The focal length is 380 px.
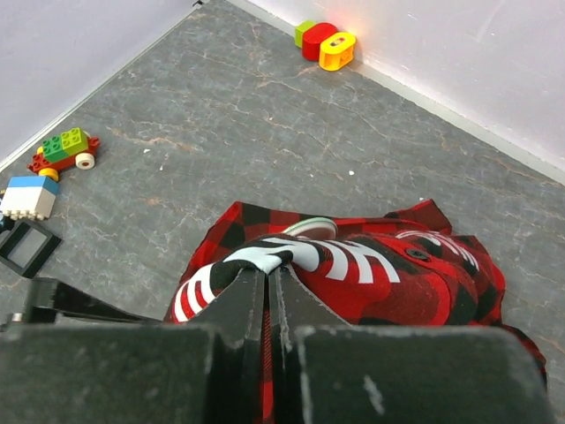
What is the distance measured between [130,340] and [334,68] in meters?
0.631

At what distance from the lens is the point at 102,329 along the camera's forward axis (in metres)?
0.034

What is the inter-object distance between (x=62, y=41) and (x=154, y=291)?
0.488 m

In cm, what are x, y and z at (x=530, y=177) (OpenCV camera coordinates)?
(31.6, -4.3, 49.3)

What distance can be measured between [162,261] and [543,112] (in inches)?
20.34

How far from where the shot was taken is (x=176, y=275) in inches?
19.94

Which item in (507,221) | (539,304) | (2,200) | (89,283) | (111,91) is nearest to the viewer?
(539,304)

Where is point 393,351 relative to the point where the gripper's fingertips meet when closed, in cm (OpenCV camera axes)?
(1.5, -0.5, -11.6)

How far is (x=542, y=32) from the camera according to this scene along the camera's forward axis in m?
0.401

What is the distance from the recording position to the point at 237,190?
548mm

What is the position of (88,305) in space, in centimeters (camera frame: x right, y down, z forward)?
(-15.2, 7.3, 29.3)

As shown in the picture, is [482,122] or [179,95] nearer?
[482,122]

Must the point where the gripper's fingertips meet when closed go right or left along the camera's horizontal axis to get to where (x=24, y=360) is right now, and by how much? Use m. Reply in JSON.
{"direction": "left", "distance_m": 0.016}

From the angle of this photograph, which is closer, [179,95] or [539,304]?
[539,304]

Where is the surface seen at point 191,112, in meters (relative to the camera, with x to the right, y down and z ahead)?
(-0.151, -0.163, 0.624)

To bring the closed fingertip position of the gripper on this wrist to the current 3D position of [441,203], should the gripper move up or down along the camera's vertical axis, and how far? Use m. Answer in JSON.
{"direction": "up", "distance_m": 0.028}

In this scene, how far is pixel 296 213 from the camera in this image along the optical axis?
51.9 cm

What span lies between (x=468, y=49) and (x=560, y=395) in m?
0.400

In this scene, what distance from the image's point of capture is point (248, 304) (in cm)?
9.0

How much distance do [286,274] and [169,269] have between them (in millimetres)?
431

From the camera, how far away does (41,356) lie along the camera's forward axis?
32 millimetres

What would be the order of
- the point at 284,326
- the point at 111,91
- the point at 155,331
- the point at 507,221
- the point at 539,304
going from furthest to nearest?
the point at 111,91
the point at 507,221
the point at 539,304
the point at 284,326
the point at 155,331

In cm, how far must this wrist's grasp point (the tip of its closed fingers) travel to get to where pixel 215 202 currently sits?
40.7

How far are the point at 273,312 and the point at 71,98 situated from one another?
75.4cm

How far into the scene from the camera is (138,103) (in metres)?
0.652

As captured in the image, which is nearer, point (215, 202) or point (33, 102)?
point (215, 202)

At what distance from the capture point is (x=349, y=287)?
0.155m
